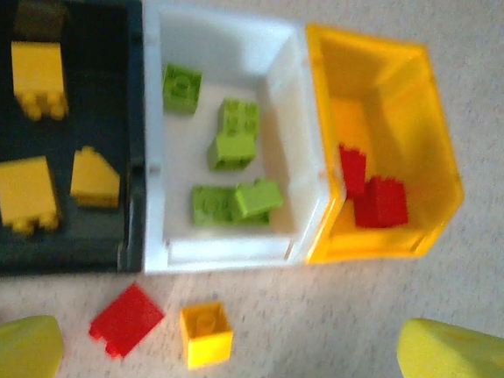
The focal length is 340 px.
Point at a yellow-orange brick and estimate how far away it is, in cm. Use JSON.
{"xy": [207, 333], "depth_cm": 23.5}
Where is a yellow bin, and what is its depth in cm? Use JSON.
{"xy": [402, 96], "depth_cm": 30.9}
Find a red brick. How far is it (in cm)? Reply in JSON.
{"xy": [125, 320], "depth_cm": 22.0}
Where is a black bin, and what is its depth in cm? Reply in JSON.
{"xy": [132, 131], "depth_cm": 20.2}
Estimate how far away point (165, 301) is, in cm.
25.9
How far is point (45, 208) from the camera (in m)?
0.220
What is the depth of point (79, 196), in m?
0.235
